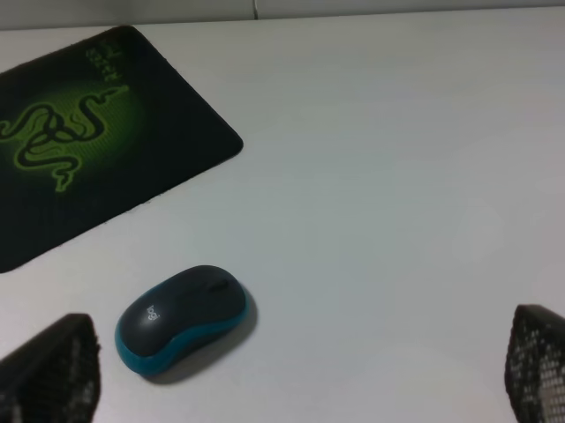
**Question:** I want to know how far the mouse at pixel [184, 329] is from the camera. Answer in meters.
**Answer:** 0.368m, roughly.

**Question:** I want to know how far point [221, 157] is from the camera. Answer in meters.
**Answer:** 0.511m, roughly.

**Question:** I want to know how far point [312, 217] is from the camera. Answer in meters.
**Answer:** 0.461m, roughly.

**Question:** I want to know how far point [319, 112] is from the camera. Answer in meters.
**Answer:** 0.543m, roughly.

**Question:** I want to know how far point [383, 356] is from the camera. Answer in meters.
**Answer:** 0.379m, roughly.

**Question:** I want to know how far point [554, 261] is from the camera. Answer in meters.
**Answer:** 0.415m, roughly.

